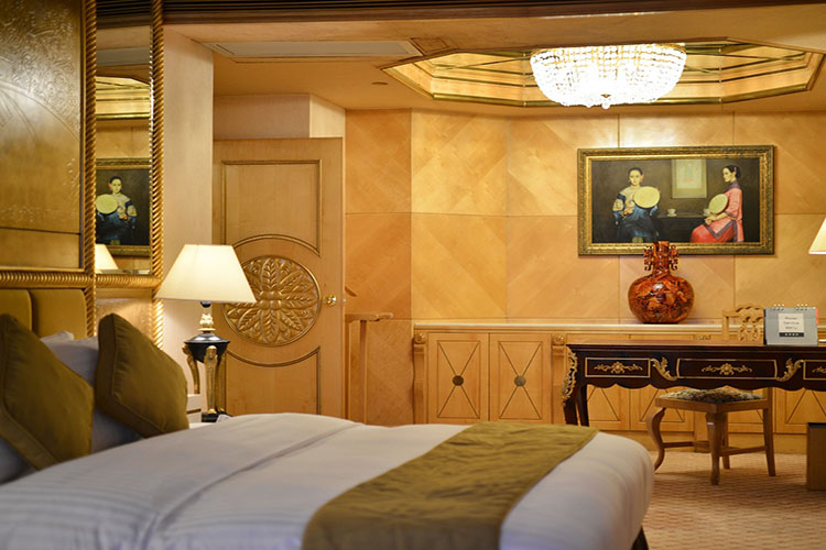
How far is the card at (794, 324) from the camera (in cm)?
612.7
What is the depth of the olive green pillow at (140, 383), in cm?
385.2
